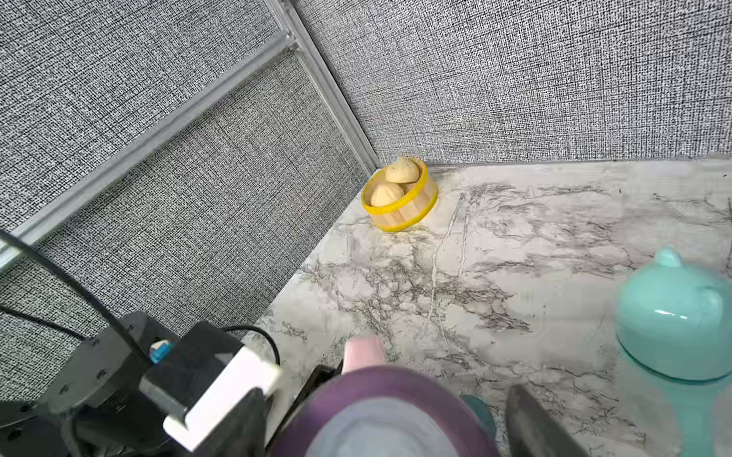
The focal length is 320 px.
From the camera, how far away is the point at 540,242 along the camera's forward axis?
0.490 m

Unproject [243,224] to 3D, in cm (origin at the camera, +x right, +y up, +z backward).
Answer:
(-28.9, 1.0, -78.3)

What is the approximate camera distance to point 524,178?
1.985 ft

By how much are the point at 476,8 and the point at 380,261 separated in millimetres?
458

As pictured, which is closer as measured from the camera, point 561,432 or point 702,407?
point 561,432

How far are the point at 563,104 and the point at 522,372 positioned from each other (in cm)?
40.8

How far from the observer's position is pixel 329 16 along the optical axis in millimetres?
747

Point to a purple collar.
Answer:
[386, 383]

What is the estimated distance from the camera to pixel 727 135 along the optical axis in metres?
0.388

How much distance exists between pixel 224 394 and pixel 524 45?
0.594 metres

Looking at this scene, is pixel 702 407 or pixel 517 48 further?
pixel 517 48

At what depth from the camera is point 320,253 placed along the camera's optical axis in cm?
80.6

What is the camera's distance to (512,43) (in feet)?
1.682

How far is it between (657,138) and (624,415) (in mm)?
377

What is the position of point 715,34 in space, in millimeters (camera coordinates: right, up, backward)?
(409, 211, -345)

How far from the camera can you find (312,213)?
90.1 centimetres

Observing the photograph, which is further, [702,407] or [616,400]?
[616,400]

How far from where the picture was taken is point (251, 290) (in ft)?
2.645
